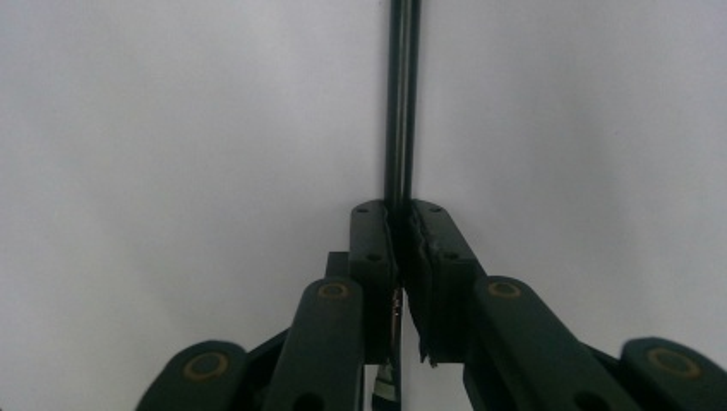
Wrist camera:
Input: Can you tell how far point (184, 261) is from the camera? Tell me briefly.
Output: From the lens, point (184, 261) is about 112 mm away.
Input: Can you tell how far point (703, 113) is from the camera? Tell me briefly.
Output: From the lens, point (703, 113) is about 100 mm away.
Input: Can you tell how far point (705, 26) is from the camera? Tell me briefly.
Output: From the lens, point (705, 26) is about 94 mm away.
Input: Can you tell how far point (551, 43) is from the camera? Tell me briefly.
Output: From the lens, point (551, 43) is about 95 mm away.
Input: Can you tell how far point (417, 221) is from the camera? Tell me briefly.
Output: From the lens, point (417, 221) is about 84 mm away.
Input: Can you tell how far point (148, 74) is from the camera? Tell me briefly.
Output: From the lens, point (148, 74) is about 97 mm away.
